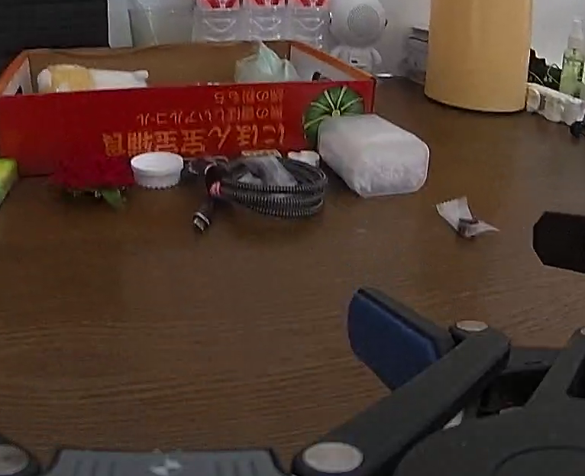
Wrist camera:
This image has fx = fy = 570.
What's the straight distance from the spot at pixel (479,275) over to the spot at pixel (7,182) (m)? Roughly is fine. around 0.34 metres
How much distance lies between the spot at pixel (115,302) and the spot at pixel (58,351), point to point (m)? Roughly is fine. around 0.05 metres
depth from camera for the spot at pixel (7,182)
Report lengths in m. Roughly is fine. around 0.38 metres
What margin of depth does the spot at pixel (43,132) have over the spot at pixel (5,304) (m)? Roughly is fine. around 0.14 metres
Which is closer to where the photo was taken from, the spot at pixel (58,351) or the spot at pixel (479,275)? the spot at pixel (58,351)
